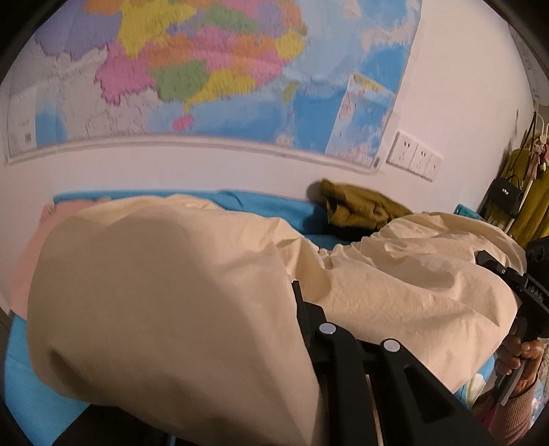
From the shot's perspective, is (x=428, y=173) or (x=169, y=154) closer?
(x=169, y=154)

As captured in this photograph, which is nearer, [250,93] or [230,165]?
[250,93]

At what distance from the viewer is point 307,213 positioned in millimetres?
441

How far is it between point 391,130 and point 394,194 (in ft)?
0.614

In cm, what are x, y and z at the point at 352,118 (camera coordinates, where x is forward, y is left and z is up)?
(34.3, -15.1, 23.1)

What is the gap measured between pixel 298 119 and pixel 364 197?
0.693ft

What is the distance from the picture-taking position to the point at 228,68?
0.241m

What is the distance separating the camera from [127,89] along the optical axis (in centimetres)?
20.8

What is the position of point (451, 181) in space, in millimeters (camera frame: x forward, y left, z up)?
(529, -625, 199)

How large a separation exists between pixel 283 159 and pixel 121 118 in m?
0.305

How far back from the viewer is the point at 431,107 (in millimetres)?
343

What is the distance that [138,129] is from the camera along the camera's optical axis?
0.261 meters

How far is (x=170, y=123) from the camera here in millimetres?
275

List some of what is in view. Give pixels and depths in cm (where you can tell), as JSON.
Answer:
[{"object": "pink cloth", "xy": [30, 261]}, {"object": "black bag", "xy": [506, 195]}, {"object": "large cream garment", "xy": [171, 291]}, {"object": "map", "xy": [205, 68], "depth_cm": 23.1}, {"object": "olive garment", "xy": [360, 209], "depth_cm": 37.2}, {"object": "blue bed sheet", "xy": [268, 205], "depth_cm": 41.2}]

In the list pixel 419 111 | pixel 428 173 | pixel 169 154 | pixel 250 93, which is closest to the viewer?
pixel 250 93

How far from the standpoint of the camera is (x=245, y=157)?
353 mm

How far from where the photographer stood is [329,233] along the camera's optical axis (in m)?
0.437

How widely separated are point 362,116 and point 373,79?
8.8cm
